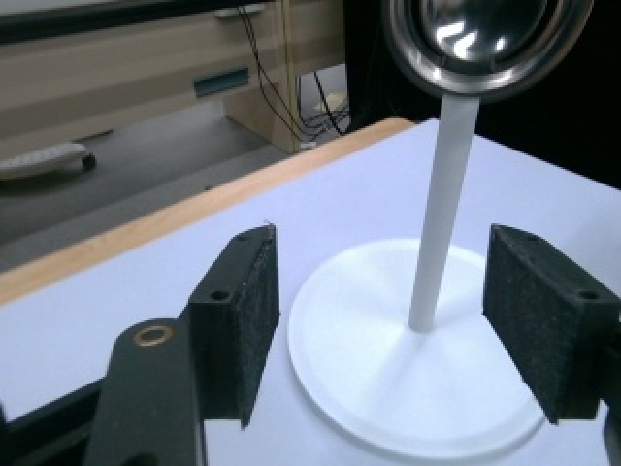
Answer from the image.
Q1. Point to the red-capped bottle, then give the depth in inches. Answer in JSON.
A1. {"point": null, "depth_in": null}

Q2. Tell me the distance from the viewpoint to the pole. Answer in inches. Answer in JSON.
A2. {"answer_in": 10.2}

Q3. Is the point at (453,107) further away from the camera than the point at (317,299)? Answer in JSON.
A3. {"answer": false}

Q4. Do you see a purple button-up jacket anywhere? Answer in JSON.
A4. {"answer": false}

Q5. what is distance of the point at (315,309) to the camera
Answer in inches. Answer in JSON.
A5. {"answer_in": 13.8}

